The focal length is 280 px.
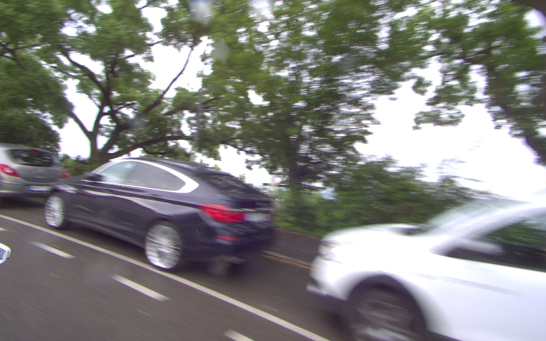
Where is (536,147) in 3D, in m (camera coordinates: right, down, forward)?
(6.91, -0.78, 7.40)

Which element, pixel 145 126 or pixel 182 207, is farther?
pixel 145 126

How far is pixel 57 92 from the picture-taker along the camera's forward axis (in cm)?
1353

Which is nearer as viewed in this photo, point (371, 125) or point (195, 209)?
point (195, 209)

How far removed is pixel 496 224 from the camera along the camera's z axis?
2258mm

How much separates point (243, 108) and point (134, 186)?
454 centimetres

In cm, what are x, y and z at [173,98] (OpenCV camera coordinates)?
(-539, -412, 1509)

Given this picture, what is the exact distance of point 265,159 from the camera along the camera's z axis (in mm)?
19055

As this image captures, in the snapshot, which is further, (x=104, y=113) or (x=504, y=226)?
(x=104, y=113)

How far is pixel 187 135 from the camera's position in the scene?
1747 centimetres

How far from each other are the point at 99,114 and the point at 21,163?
941 cm

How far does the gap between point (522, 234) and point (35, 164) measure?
8.87 metres

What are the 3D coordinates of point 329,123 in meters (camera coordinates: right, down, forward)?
(1.88, -1.80, 9.59)

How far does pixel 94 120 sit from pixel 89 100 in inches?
181

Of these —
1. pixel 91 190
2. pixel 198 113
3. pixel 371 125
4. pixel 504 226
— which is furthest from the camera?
pixel 198 113

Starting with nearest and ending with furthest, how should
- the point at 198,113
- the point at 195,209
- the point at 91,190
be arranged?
the point at 195,209
the point at 91,190
the point at 198,113

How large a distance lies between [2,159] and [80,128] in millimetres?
9332

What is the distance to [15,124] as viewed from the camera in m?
13.5

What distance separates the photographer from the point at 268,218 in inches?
178

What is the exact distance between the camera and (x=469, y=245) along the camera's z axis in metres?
2.12

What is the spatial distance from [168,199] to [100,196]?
5.23 feet

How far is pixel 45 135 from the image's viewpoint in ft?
45.4

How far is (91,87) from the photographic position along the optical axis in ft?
56.1
